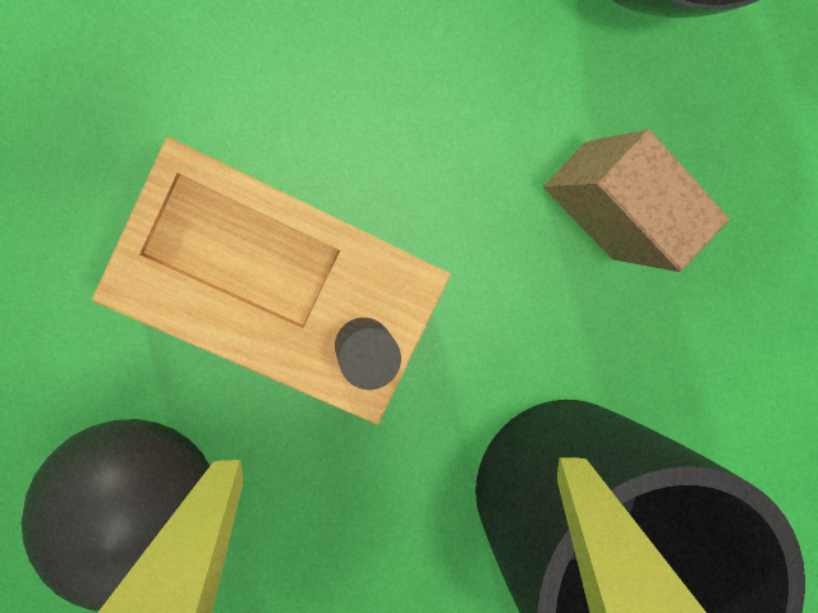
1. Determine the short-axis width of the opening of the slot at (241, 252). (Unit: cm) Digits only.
2.4
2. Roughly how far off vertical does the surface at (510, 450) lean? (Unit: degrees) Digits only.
4
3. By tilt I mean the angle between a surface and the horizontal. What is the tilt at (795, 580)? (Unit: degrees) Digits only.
1
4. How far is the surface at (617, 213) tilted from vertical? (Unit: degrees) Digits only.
1
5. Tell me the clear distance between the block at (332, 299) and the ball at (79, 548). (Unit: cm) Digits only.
3.3
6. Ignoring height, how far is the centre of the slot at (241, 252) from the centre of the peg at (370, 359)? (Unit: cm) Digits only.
4.2
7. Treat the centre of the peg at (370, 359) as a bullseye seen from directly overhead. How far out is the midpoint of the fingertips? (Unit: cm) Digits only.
0.8
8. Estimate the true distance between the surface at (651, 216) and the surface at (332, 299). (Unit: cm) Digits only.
9.6
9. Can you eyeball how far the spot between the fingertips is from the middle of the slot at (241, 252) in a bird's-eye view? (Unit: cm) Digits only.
4.7
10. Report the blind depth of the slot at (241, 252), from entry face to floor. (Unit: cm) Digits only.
0.7
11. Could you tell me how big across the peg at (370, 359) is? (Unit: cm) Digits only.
1.6
